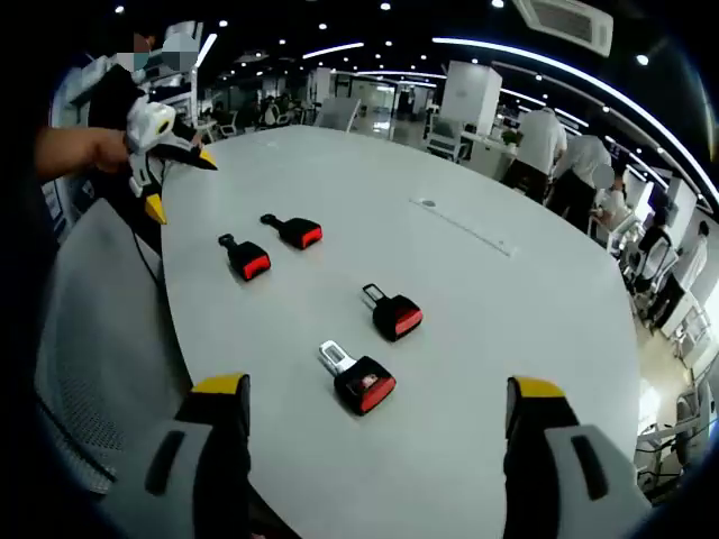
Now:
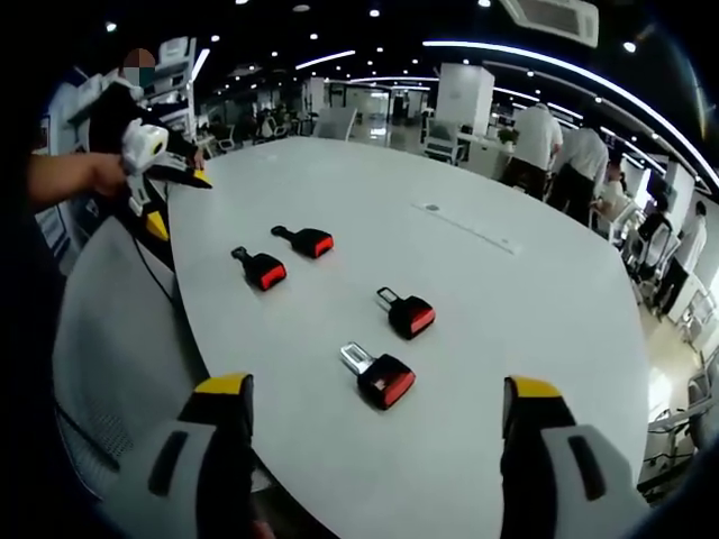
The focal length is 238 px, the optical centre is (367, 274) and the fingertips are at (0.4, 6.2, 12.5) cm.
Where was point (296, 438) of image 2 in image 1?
[270, 440]
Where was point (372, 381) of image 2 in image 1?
[348, 385]
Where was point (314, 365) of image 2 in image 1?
[292, 363]
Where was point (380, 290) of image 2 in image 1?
[366, 286]
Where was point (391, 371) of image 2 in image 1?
[370, 375]
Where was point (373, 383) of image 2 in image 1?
[350, 387]
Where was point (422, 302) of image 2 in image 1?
[410, 302]
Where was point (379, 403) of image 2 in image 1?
[355, 409]
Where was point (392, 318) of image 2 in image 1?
[377, 318]
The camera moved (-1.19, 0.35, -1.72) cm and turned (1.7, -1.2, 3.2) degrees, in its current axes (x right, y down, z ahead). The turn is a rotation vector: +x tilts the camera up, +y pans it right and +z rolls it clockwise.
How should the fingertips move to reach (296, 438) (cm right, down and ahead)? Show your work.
Match in image 1: (270, 440)
Lens distortion: too large to triangulate
Estimated depth ≈ 19.0 cm
Right of the camera ≈ -7.2 cm
Down from the camera ≈ 16.5 cm
From the fingertips = (right, down, depth) - fingertips = (-7.2, 16.5, 19.0) - (0.4, 6.2, 12.5) = (-7.6, 10.3, 6.5) cm
Is that point where the fingertips would close? no
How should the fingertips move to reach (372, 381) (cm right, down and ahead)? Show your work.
Match in image 1: (348, 385)
Lens distortion: too large to triangulate
Estimated depth ≈ 22.3 cm
Right of the camera ≈ 0.5 cm
Down from the camera ≈ 10.8 cm
From the fingertips = (right, down, depth) - fingertips = (0.5, 10.8, 22.3) - (0.4, 6.2, 12.5) = (0.1, 4.6, 9.8) cm
Is that point where the fingertips would close? no
